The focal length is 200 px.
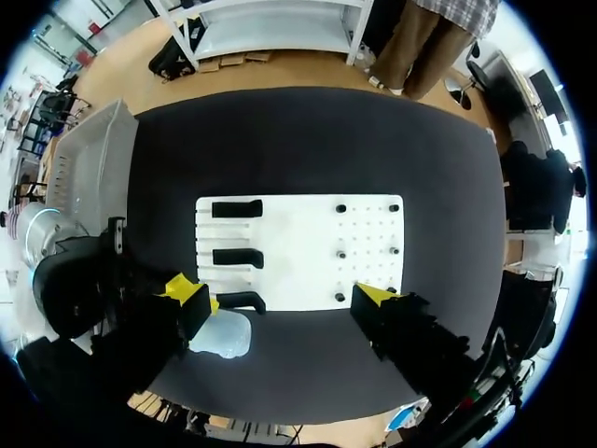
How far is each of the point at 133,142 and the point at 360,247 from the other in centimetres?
43.4

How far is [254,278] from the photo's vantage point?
25.2cm

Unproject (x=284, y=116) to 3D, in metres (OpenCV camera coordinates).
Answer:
(-0.003, -0.152, 0.269)

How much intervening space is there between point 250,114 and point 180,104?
144 mm

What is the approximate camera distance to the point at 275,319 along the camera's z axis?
25.3cm

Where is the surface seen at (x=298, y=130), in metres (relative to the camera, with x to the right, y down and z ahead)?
(0.016, -0.127, 0.267)

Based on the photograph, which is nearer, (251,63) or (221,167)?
(221,167)

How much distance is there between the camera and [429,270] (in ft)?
0.829

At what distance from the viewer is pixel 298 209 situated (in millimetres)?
255

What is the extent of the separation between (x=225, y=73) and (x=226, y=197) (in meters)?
1.332

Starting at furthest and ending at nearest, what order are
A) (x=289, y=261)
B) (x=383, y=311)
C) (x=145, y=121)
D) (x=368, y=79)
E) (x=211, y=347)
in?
(x=368, y=79) > (x=145, y=121) > (x=289, y=261) > (x=211, y=347) > (x=383, y=311)

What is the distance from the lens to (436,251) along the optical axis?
0.254 m

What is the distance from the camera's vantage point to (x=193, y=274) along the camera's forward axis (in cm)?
25.8

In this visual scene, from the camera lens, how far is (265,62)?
3.489ft

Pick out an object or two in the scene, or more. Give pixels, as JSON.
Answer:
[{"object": "case", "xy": [225, 334]}]

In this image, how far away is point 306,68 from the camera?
1.053 metres

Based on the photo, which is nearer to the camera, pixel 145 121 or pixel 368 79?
pixel 145 121

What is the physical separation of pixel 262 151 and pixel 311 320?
0.818 ft
